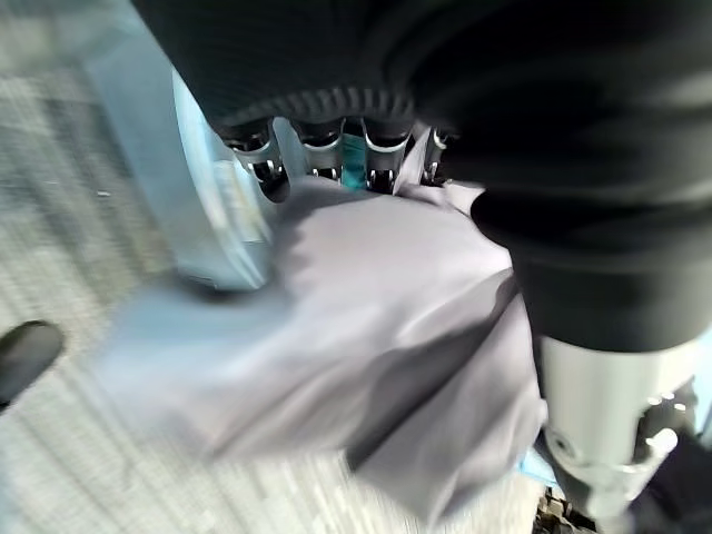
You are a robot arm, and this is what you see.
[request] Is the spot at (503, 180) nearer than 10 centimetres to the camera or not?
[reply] yes
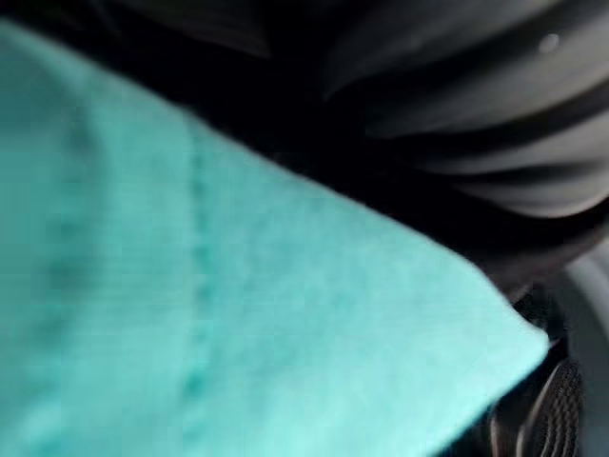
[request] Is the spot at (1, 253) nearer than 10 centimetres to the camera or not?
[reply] yes
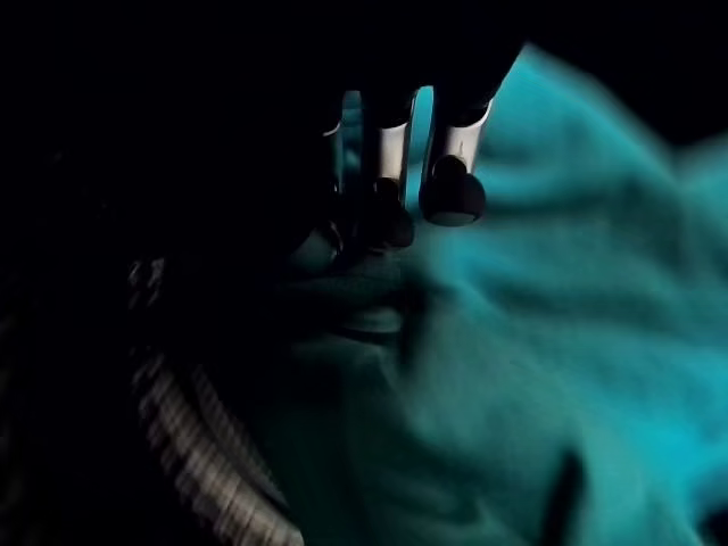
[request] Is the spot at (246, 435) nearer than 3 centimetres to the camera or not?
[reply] no
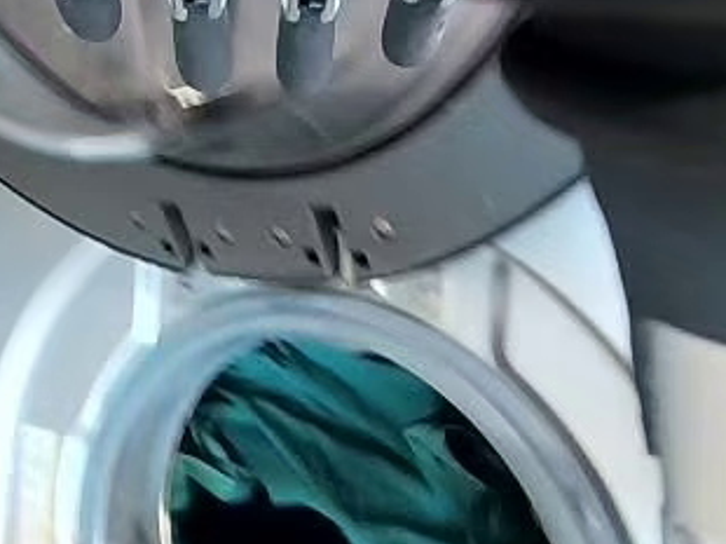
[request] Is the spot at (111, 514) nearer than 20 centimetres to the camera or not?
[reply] no
